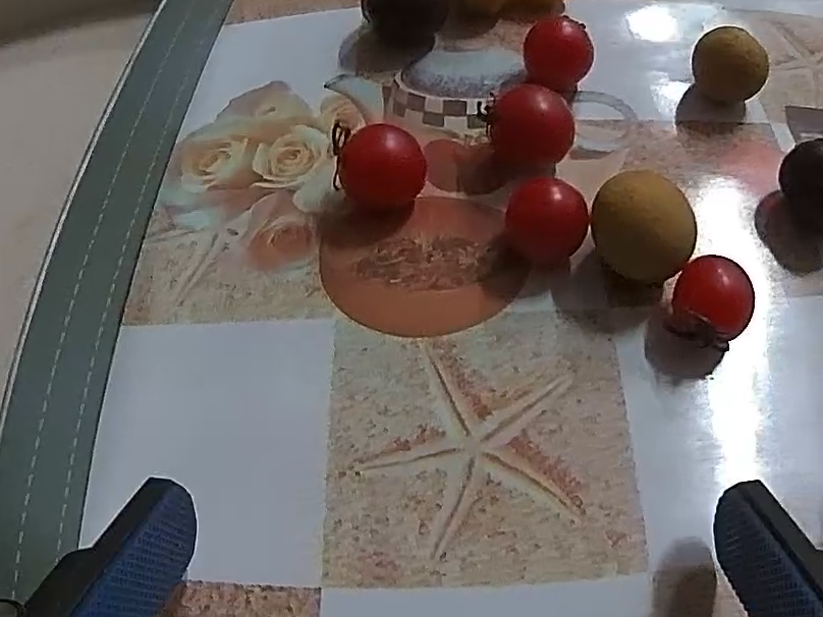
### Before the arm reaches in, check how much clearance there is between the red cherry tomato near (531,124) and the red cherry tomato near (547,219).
roughly 0.014 metres

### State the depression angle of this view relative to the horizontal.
roughly 60°

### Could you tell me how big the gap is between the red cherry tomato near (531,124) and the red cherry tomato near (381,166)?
roughly 0.018 metres

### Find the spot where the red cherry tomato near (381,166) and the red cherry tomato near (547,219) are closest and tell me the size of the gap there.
roughly 0.024 metres

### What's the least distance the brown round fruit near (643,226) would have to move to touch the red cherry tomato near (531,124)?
roughly 0.021 metres

